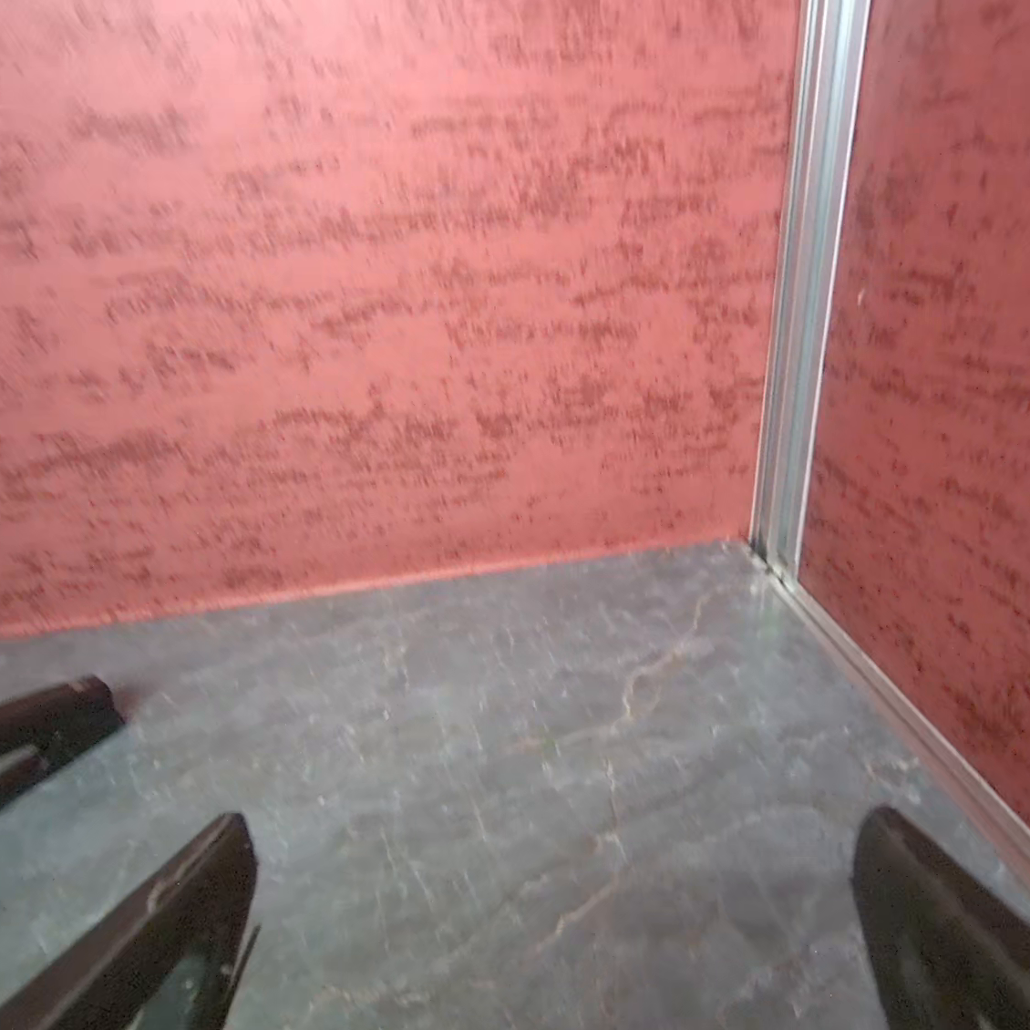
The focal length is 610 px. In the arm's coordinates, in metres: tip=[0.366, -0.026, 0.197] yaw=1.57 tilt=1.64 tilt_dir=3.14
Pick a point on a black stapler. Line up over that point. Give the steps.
Black stapler: at (9, 728)
Going straight down, the gripper lands: below the image
Offset right in the image ≈ -0.297 m
Offset up in the image ≈ 0.197 m
Image right, in the arm's axes = (cos(yaw), sin(yaw)) = (cos(1.57), sin(1.57)) = (0.001, 1.000)
Image up, in the arm's axes = (-sin(yaw), cos(yaw)) = (-1.000, 0.001)
Move = offset right × image right + offset up × image up = -0.297 × (0.001, 1.000) + 0.197 × (-1.000, 0.001) = (-0.197, -0.297) m
Target = tip + move = (0.366, -0.026) + (-0.197, -0.297) = (0.169, -0.323) m
Distance to move = √((-0.197)² + (-0.297)²) = 0.356 m
Already lined up (within 0.02 m)? 0.356 ≥ 0.02, so no
